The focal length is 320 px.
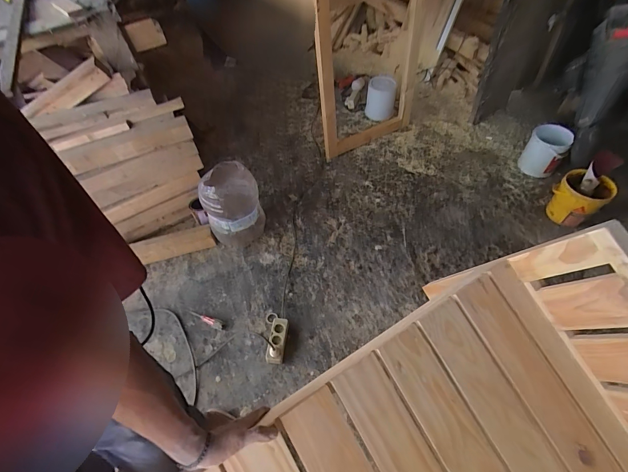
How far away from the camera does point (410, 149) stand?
1.86 m

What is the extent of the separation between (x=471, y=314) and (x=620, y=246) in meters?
0.26

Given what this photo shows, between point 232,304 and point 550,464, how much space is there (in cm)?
107.9

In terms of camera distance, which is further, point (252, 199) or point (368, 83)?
point (368, 83)

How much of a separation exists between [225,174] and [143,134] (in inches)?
17.92

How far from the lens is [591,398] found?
633 millimetres

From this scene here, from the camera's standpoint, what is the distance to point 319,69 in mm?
1495

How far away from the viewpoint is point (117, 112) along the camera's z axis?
1.49m

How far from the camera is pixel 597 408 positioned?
24.67 inches

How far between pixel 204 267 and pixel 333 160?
0.91 metres

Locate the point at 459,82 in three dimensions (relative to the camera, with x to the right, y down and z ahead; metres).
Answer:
(1.018, -1.067, 2.261)

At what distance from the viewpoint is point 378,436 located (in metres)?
0.54

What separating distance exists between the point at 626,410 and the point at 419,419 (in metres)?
0.41

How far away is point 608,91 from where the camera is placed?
52.70 inches

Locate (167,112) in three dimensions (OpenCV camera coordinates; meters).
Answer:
(-0.662, -0.558, 1.486)

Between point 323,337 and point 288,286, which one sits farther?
point 288,286

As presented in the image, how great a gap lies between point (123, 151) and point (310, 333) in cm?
116.5

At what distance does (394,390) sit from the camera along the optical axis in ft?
1.89

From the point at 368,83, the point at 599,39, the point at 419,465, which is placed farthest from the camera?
the point at 368,83

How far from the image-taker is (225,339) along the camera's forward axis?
1.22 metres

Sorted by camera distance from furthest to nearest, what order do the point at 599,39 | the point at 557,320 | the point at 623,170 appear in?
the point at 623,170 → the point at 599,39 → the point at 557,320

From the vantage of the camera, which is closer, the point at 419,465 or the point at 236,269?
the point at 419,465

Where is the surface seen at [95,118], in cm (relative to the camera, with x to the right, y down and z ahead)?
(-97.8, -52.7, 147.6)
